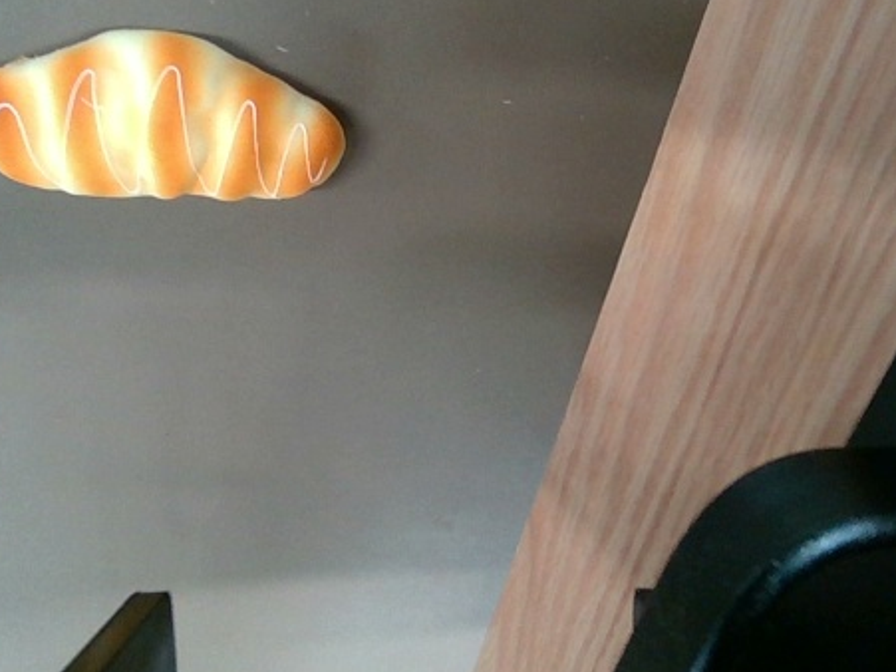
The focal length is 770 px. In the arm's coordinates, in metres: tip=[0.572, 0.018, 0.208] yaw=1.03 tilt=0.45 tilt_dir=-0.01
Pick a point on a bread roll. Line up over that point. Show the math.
Bread roll: at (148, 114)
Where the gripper would land: (307, 198)
Gap right in the image ≈ -0.053 m
Gap up in the image ≈ 0.052 m
Image right, in the arm's axes = (cos(yaw), sin(yaw)) = (cos(1.03), sin(1.03)) = (0.515, 0.857)
Image up, in the arm's axes = (-sin(yaw), cos(yaw)) = (-0.857, 0.515)
Move = gap right · image right + gap up · image up = -0.053 · (0.515, 0.857) + 0.052 · (-0.857, 0.515) = (-0.072, -0.019) m
New position = tip + move = (0.572, 0.018) + (-0.072, -0.019) = (0.500, -0.001) m
Distance to move = √((-0.072)² + (-0.019)²) = 0.074 m
Lined up before the move (within 0.02 m)? 0.074 ≥ 0.02, so no
